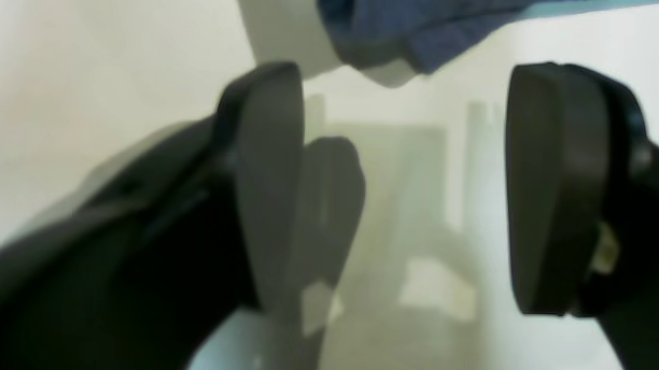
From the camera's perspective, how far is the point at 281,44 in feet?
0.549

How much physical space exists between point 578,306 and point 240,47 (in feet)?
0.372

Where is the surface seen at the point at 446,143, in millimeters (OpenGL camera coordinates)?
(38, 13, -185)

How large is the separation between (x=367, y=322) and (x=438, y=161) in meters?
0.055

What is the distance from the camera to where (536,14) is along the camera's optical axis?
18.3 centimetres

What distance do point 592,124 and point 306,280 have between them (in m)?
0.116

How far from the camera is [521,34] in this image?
18.4 cm

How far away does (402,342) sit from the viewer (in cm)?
19.2

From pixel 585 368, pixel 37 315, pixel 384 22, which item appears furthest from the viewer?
pixel 585 368

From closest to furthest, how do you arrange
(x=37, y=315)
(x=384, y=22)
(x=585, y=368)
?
(x=37, y=315), (x=384, y=22), (x=585, y=368)

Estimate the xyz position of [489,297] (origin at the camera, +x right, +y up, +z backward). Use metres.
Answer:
(0.055, -0.038, -0.198)

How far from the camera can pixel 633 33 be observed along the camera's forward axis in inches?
7.67

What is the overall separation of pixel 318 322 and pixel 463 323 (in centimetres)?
5.0

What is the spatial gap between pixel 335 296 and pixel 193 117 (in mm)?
67

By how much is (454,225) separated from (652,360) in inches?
4.44

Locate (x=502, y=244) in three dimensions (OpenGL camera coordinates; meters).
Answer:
(0.059, -0.020, -0.196)

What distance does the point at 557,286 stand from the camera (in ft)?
0.294

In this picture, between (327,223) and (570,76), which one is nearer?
(570,76)

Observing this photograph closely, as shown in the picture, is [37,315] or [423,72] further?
[423,72]

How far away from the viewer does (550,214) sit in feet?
0.274

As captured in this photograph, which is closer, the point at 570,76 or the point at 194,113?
the point at 570,76

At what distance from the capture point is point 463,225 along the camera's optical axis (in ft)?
0.627

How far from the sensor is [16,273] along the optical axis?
6.9 cm
